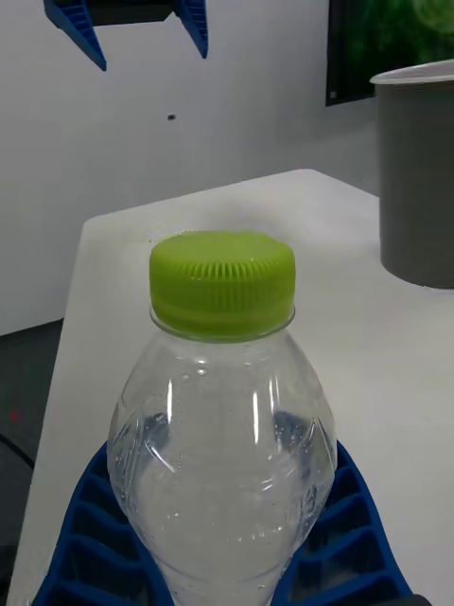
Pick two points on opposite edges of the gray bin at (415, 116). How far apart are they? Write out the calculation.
Physical size ≈ 26.7 cm
Edge pixels: (412, 68), (412, 282)
Size in pixels = 282 − 68 = 214 px
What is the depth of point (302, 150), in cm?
185.8
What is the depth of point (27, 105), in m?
1.416
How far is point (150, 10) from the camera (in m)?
0.420
